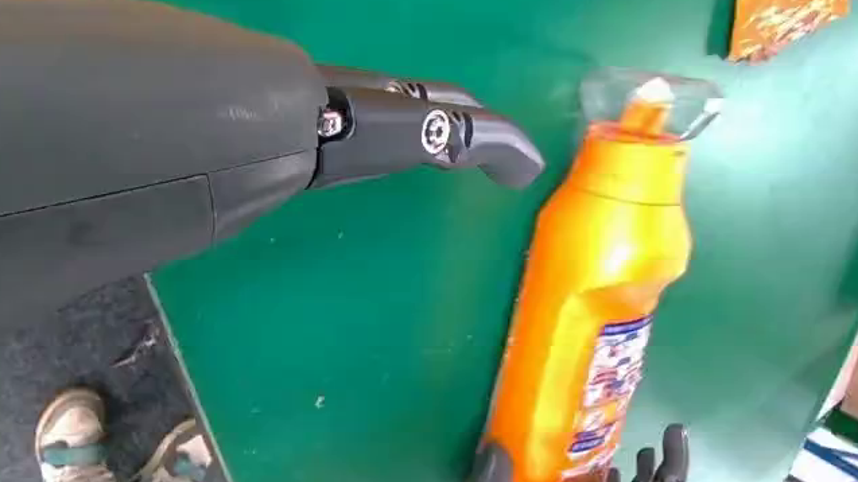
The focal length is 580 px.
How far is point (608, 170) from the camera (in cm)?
27.0
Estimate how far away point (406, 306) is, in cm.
29.0
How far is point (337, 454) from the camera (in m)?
0.31
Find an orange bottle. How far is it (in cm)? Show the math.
Pixel: (610, 248)
Edge pixels: (518, 297), (648, 332)
Span in pixels = √((648 - 518)² + (332 - 297)²) = 135 px
True span ≈ 7.0 cm
Depth = focal length × true span / span in pixels = 580 × 7.0 / 135 = 30.1 cm
